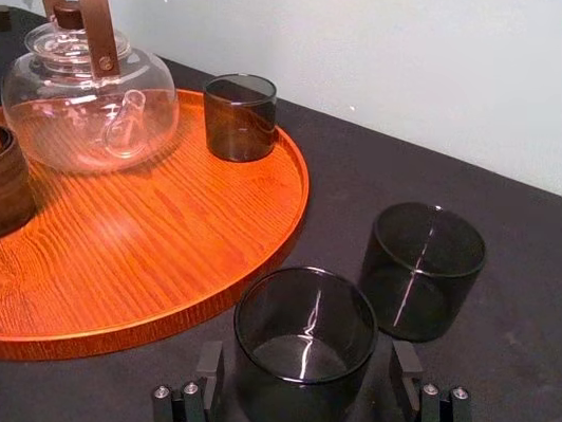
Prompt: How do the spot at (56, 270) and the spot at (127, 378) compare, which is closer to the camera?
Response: the spot at (127, 378)

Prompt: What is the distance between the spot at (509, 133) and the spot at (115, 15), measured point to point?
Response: around 57.8 cm

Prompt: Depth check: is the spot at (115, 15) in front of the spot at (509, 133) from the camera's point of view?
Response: nope

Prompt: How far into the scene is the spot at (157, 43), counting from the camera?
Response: around 62.1 cm

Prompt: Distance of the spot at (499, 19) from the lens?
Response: around 35.6 cm

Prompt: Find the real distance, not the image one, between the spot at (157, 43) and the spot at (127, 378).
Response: around 53.1 cm

